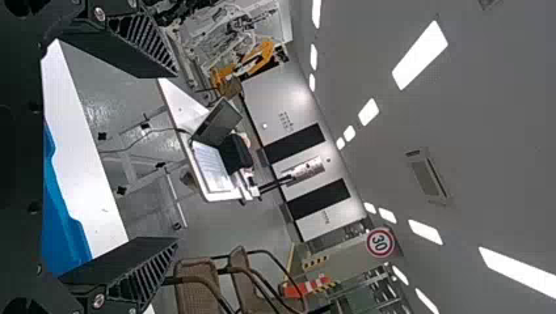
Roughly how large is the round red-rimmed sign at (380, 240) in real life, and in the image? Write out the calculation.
Actual size ≈ 47.0 cm
Edge pixels: (380, 228), (380, 257)
Size in pixels = 257 - 228 = 29 px
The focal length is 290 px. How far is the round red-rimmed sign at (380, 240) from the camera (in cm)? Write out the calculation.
Depth = focal length * actual size / size in pixels = 290 * 47.0 / 29 = 470.0 cm
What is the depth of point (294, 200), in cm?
1040.1
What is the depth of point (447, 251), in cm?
460.7
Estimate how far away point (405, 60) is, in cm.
323.4
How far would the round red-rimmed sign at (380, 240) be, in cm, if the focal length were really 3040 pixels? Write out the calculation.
Depth = focal length * actual size / size in pixels = 3040 * 47.0 / 29 = 4926.9 cm
